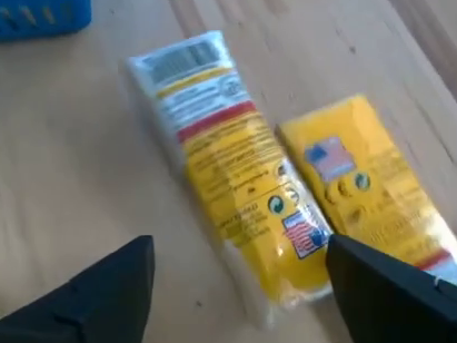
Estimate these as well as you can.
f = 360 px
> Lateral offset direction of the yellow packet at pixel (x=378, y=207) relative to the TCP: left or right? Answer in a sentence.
To line up with the yellow packet at pixel (x=378, y=207), the gripper must shift right.
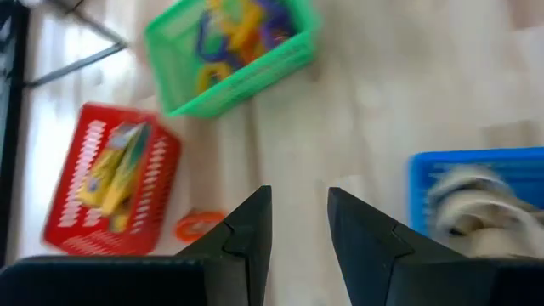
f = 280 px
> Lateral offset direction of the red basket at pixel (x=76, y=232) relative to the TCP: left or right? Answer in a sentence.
To line up with the red basket at pixel (x=76, y=232), the gripper must shift left.
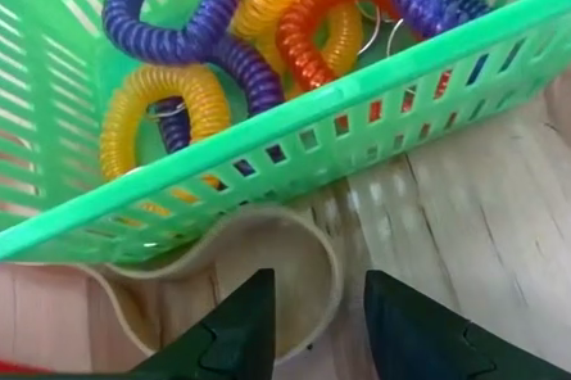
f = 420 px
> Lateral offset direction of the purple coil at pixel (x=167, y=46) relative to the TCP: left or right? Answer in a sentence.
To line up with the purple coil at pixel (x=167, y=46), the gripper must shift left.
